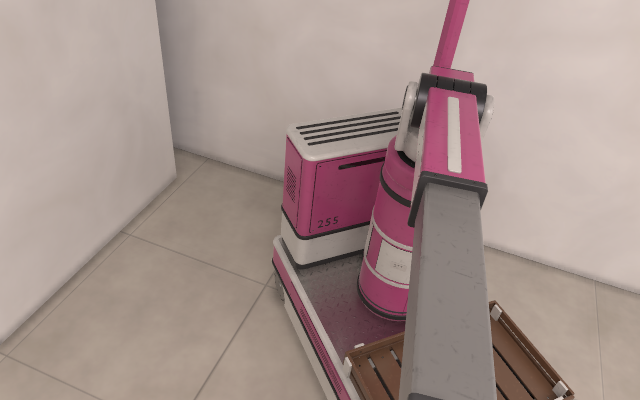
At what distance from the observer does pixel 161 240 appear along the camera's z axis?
6.439 ft

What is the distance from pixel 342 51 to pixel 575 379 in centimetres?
140.4

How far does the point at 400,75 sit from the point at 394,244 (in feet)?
2.62

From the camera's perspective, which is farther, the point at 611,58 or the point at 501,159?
the point at 501,159

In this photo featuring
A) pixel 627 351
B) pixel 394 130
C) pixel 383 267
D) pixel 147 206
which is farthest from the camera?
pixel 147 206

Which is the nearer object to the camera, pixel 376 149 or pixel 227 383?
pixel 376 149

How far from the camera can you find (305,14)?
5.894 ft

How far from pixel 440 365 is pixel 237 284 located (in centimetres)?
140.9

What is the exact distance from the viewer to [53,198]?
5.194 ft

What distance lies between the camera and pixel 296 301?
1554 millimetres

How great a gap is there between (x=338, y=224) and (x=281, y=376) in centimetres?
52.3

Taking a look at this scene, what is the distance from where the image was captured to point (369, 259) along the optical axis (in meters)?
1.37

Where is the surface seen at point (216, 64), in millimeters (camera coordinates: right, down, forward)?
(-436, -571, 2069)

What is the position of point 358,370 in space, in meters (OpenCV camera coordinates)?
(0.103, 0.454, 1.307)

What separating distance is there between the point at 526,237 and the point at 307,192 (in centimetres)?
110.7

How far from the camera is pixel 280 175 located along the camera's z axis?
2.31 meters

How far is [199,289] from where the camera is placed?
1.79m

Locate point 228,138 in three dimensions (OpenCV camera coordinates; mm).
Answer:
(-427, -287, 2288)

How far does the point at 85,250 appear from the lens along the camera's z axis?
181.3 centimetres

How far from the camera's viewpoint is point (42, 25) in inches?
53.14

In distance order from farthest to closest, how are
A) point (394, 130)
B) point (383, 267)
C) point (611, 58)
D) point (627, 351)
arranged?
point (627, 351) > point (611, 58) > point (394, 130) > point (383, 267)

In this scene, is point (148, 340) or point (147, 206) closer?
point (148, 340)

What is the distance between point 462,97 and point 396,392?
0.76m
